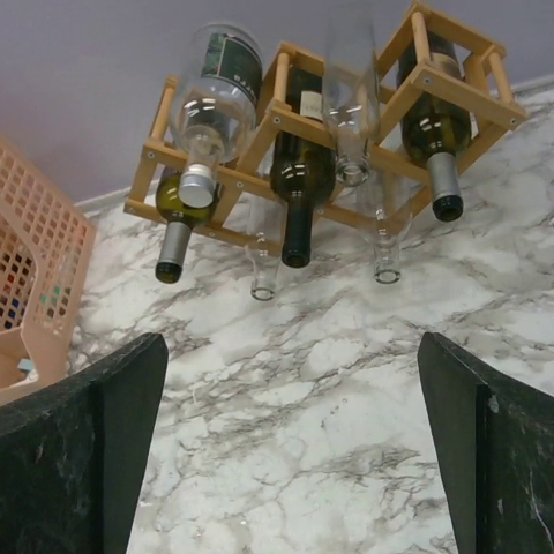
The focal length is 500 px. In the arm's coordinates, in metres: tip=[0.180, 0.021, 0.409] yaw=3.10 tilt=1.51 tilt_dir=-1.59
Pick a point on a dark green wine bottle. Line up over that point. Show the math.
Dark green wine bottle: pixel (304, 161)
Going straight down, the gripper lands at: (450, 545)
Gap right in the image ≈ -0.076 m
Gap up in the image ≈ 0.348 m
Image right, in the arm's axes = (cos(yaw), sin(yaw)) = (cos(3.10), sin(3.10)) = (-0.999, 0.042)
Image up, in the arm's axes = (-sin(yaw), cos(yaw)) = (-0.042, -0.999)
Move = gap right × image right + gap up × image up = -0.076 × (-0.999, 0.042) + 0.348 × (-0.042, -0.999) = (0.061, -0.351) m
New position = tip + move = (0.180, 0.021) + (0.061, -0.351) = (0.241, -0.330) m
Length of the move = √(0.061² + (-0.351)²) = 0.356 m
Lined up before moving (within 0.02 m)? 0.356 ≥ 0.02, so no
